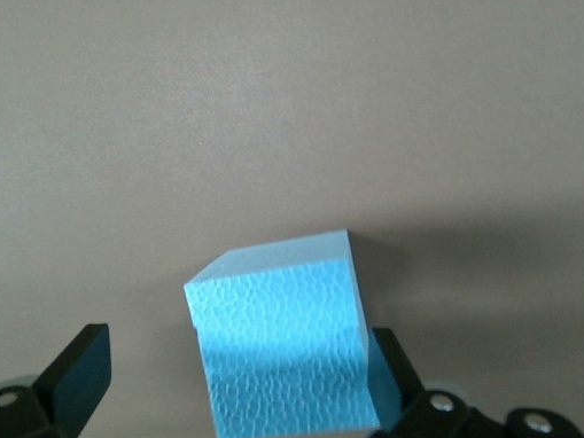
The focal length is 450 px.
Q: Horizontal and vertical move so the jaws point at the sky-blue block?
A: Right by 0.5 inches, up by 0.6 inches.
